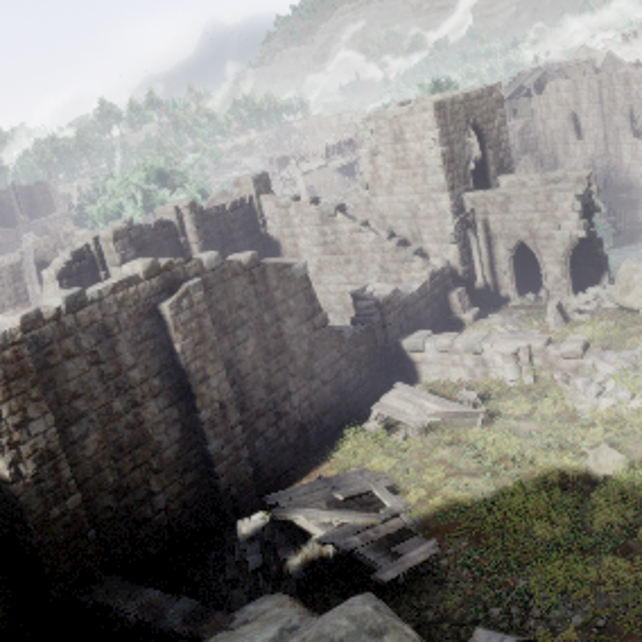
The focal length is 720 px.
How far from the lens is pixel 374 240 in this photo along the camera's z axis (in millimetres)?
31668

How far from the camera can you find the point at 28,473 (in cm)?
1559

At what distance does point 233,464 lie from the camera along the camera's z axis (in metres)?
20.2

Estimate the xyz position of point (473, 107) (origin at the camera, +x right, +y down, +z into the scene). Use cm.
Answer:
(747, -1041, 3471)

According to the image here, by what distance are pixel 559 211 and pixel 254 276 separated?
16.2 m

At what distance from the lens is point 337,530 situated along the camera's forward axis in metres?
16.5

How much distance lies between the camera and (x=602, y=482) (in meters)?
17.1

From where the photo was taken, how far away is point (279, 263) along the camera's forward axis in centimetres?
2228

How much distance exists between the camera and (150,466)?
60.7 feet

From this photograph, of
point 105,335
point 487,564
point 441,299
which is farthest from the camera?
point 441,299

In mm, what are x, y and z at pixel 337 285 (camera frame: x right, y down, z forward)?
(846, -1665, 33746)

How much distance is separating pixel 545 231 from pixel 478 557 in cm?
1992

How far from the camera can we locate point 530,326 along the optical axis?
2883 cm

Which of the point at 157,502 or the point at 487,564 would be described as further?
the point at 157,502

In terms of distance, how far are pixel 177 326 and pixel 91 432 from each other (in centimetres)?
333

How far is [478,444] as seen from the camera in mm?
20517

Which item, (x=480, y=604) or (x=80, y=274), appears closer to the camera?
(x=480, y=604)

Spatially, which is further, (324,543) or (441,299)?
(441,299)

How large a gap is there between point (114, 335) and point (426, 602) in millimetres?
9340

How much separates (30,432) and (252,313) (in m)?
7.54

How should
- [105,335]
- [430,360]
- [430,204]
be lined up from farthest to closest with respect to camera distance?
[430,204]
[430,360]
[105,335]

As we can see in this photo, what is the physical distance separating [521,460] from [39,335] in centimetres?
1231

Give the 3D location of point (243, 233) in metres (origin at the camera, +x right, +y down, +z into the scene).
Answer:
(-3.63, -4.15, 34.30)
